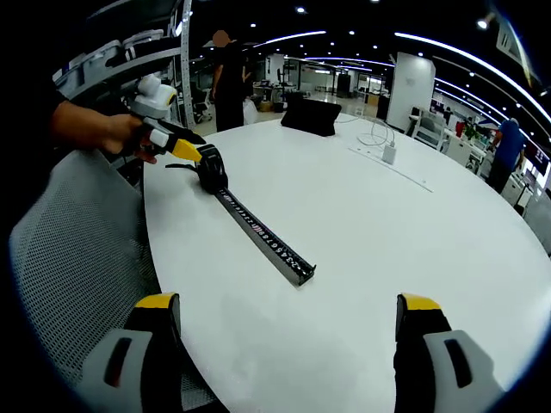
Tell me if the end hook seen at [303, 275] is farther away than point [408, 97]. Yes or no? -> no
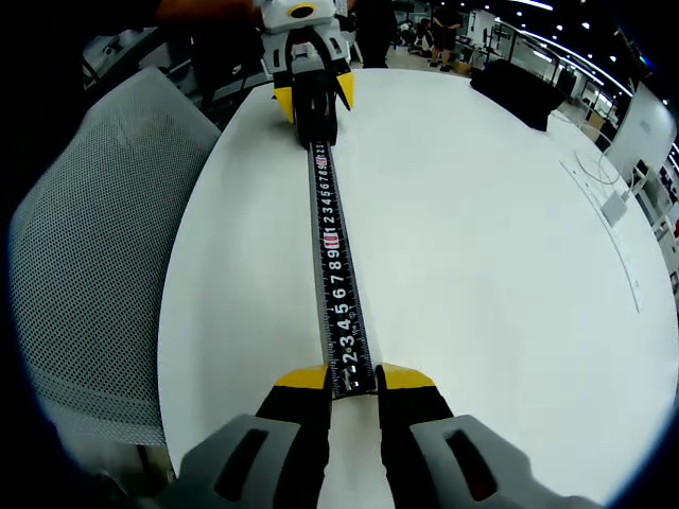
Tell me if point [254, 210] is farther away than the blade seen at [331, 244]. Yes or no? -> yes
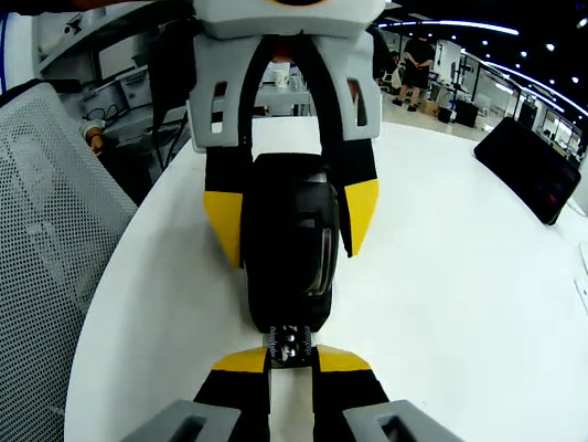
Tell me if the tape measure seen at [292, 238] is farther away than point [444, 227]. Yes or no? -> no
